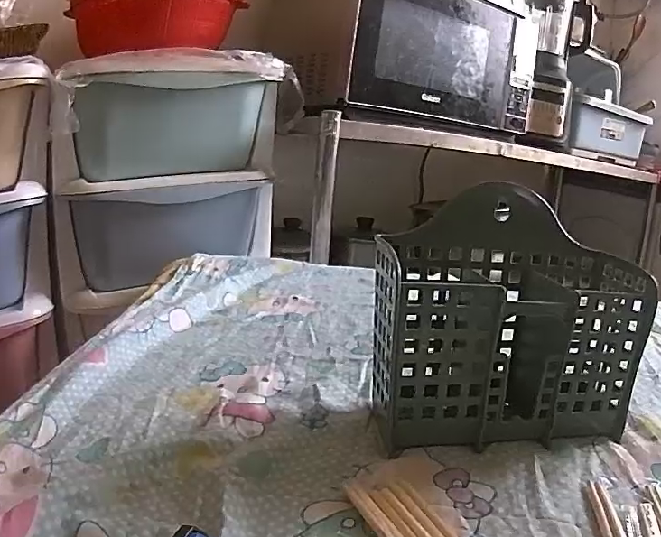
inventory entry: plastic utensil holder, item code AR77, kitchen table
From this vantage point, how far off is the dark green slotted utensil holder at pixel (x=508, y=332)? [centimetres]
31.8
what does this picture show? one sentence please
a kitchen-like room with a plastic holder and some wooden sticks on a table with a cartoon-print cloth, and drawers and appliances on a metal shelf behind it.
If you stretched a string from the microwave at pixel (x=435, y=49) straight to pixel (x=284, y=466), how long would it be? [centimetres]
86.2
What's the straight distance from pixel (x=386, y=378) over to the dark green slotted utensil holder at pixel (x=508, y=332)? [centimetres]
7.8
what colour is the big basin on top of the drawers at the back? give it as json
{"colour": "red"}
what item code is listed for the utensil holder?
it's AR77
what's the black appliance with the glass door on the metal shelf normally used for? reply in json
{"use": "heating or cooking food"}
How much depth separates pixel (x=284, y=466) from pixel (x=359, y=113)? [centimetres]
60.7
